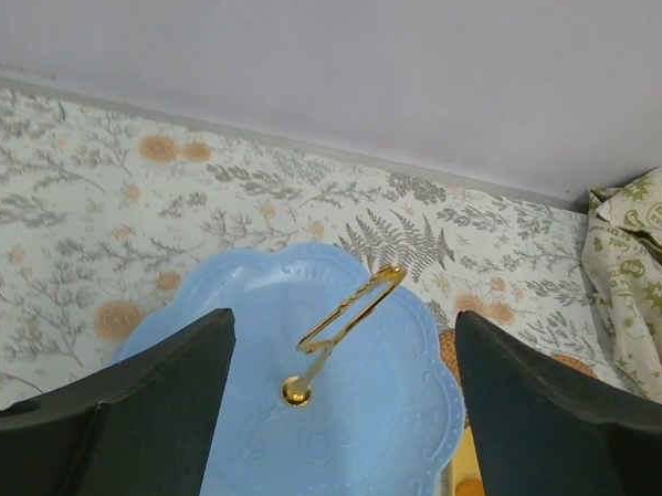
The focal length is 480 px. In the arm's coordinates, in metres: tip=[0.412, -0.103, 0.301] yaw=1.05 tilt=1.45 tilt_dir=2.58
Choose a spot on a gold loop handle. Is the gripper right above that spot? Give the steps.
Gold loop handle: pixel (300, 389)
Spot straight below the gripper: (290, 397)
Gap right in the image ≈ 0.004 m
Gap up in the image ≈ 0.003 m
Image right, in the arm's axes = (cos(yaw), sin(yaw)) = (cos(1.05), sin(1.05)) = (0.498, 0.867)
Image up, in the arm's axes = (-sin(yaw), cos(yaw)) = (-0.867, 0.498)
Move = gap right · image right + gap up · image up = 0.004 · (0.498, 0.867) + 0.003 · (-0.867, 0.498) = (-0.001, 0.005) m
Target = tip + move = (0.412, -0.103) + (-0.001, 0.005) = (0.411, -0.098) m
Distance to move = √((-0.001)² + 0.005²) = 0.005 m
Lined up (within 0.02 m)? 0.005 < 0.02, so yes
